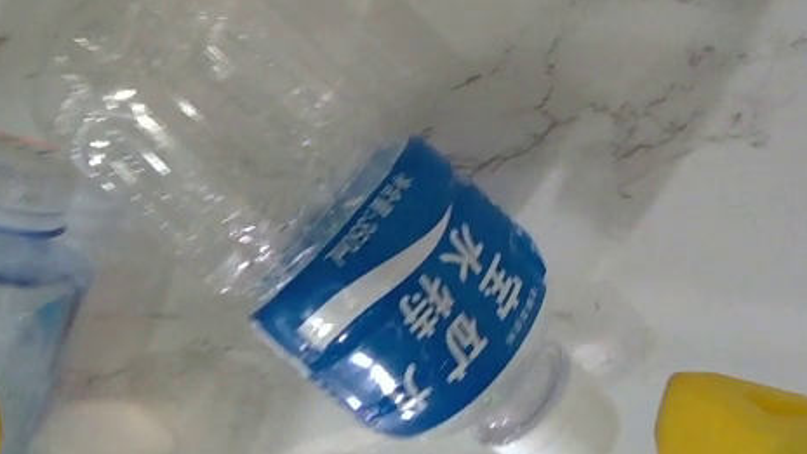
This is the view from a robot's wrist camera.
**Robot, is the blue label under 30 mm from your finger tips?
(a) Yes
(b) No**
(b)

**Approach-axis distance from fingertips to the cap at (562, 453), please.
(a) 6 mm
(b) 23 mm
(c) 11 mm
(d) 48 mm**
(d)

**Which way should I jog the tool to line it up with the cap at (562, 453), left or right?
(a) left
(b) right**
(b)

